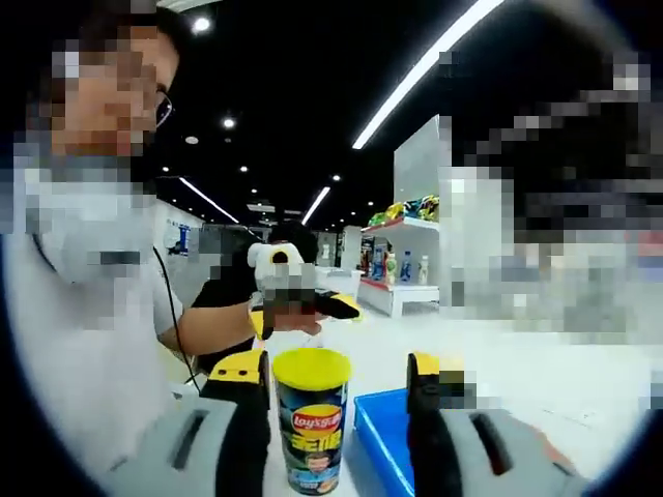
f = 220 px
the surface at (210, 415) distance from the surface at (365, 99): 286 centimetres.
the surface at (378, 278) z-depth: 135 centimetres.
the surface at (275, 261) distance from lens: 31 centimetres.
